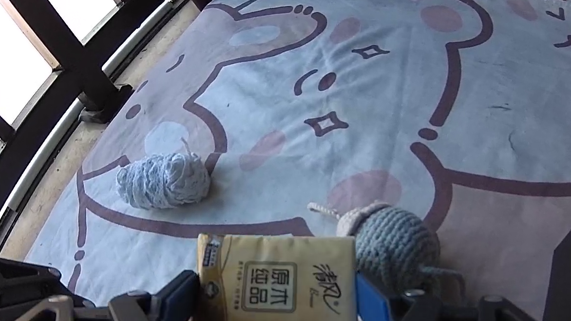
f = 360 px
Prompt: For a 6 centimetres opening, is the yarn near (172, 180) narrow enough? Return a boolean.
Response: true

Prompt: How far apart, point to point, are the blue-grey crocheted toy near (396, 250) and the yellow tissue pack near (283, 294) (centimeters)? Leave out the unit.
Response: 6.7

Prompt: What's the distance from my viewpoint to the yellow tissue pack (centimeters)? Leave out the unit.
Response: 13.1

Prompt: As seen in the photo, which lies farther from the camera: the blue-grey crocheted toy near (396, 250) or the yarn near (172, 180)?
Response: yarn

